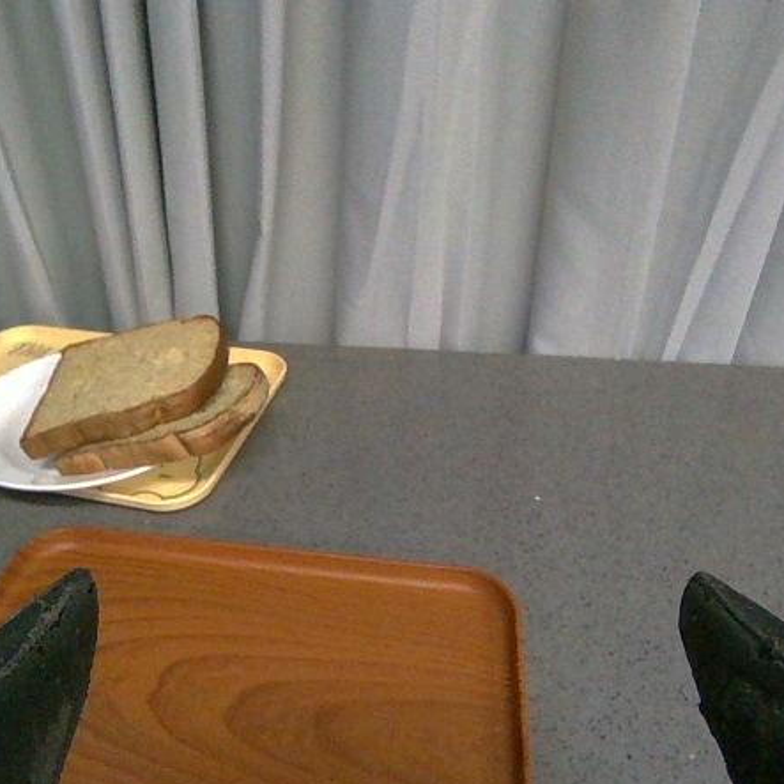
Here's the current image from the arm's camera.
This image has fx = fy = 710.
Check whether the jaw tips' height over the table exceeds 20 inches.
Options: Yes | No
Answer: No
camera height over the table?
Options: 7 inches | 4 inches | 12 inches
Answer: 12 inches
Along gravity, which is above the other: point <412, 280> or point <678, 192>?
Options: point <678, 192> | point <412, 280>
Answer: point <678, 192>
